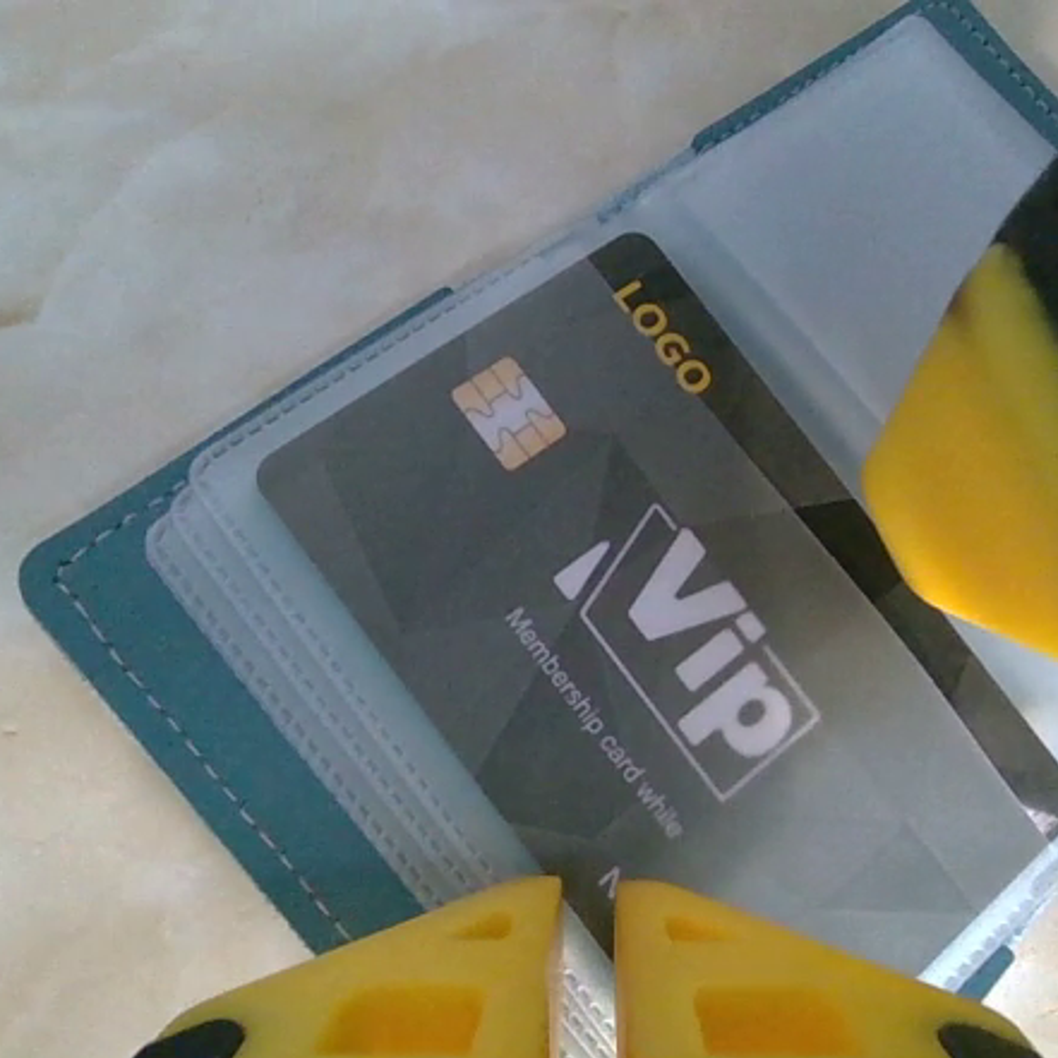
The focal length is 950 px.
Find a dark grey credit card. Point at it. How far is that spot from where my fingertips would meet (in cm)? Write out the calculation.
Where the fingertips would meet: pixel (589, 928), depth ≈ 9.4 cm
Dark grey credit card: pixel (588, 538), depth ≈ 10.5 cm
Forward = object depth - fingertip depth = 10.5 - 9.4 = 1.1 cm
Right of the fingertips ≈ 0.0 cm
Down from the fingertips ≈ -3.9 cm
Straight-line distance = √(forward² + right² + down²) = √(1.1² + 0.0² + (-3.9)²) = 4.1 cm
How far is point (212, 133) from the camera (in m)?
0.121
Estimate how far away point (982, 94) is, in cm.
14.1
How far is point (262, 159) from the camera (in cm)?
12.2
